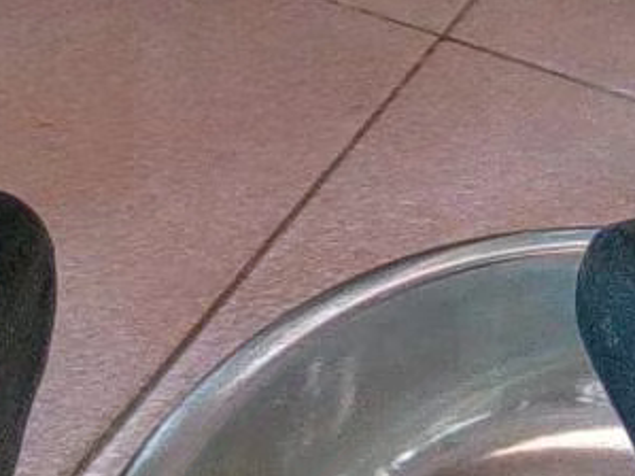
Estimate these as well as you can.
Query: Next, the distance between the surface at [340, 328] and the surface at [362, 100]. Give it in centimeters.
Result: 10 centimeters or so.
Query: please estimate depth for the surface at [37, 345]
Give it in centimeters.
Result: The camera is 9 centimeters from the surface at [37, 345].
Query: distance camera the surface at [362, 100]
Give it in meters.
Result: 0.21 meters, roughly.
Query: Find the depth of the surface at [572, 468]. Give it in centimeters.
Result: I'd estimate 14 centimeters.
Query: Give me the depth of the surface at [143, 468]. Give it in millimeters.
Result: 113 millimeters.
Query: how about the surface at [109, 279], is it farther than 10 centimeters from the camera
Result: yes
